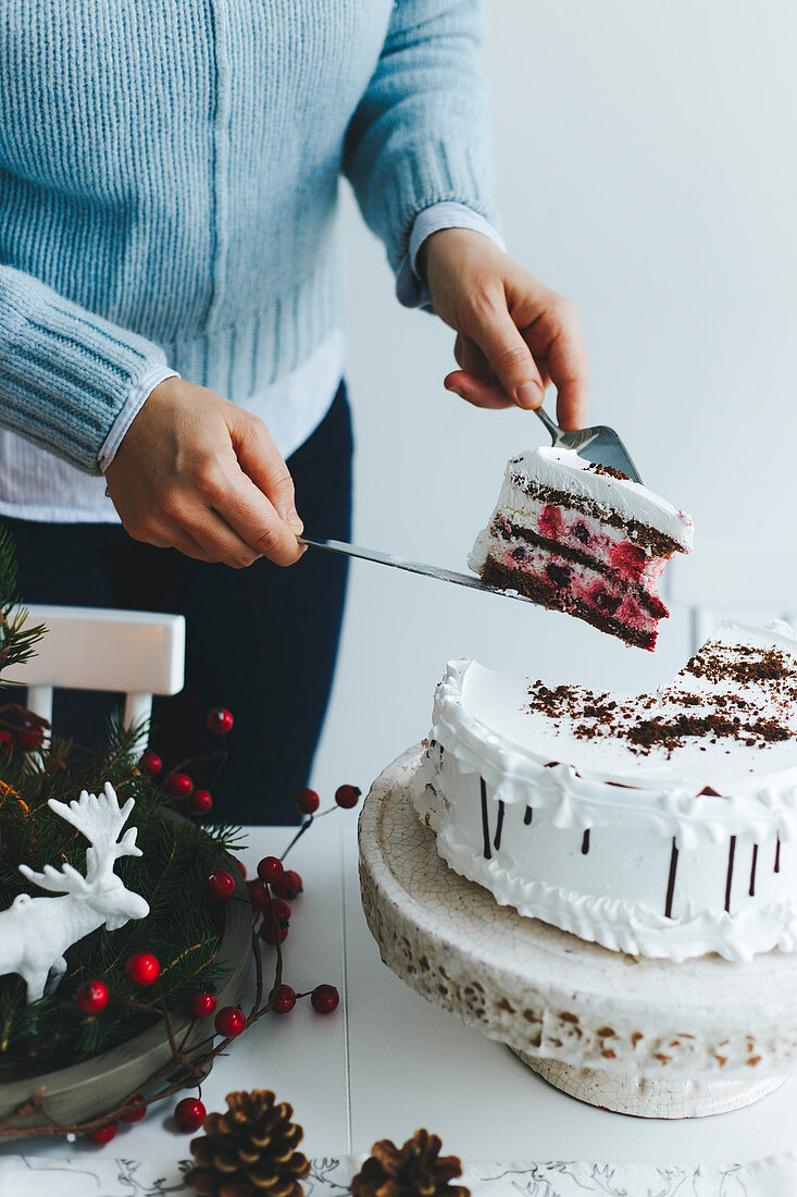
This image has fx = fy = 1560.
* **the white shirt cuff at pixel (424, 230) est. width:** 3.2 inches
* **the ribbed sweater cuff at pixel (432, 188) - width:** 3.4 inches
* **closest to lens, the ribbed sweater cuff at pixel (432, 188) or the deer antler at pixel (101, 837):** the deer antler
* **farther one between the white shirt cuff at pixel (424, 230) and the cake slice at pixel (583, 541):** the white shirt cuff
